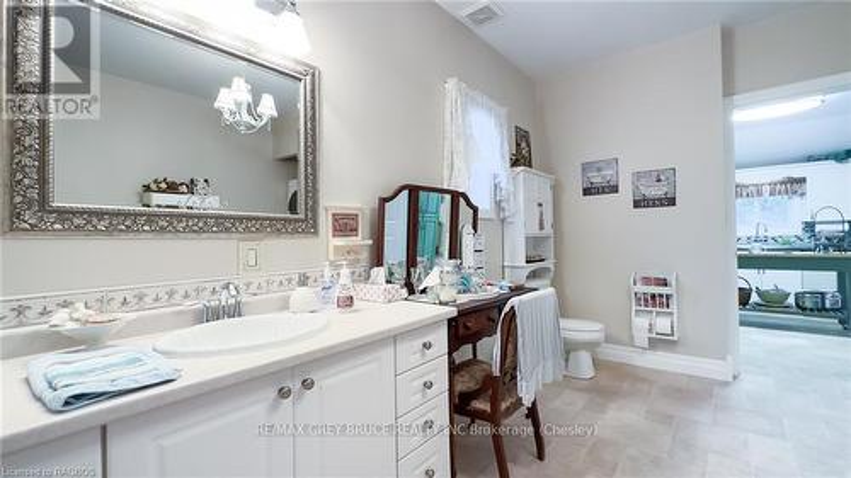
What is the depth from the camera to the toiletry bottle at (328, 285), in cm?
156.2
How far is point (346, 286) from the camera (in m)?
1.53
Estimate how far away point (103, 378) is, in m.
0.76
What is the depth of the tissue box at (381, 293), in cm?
172.4
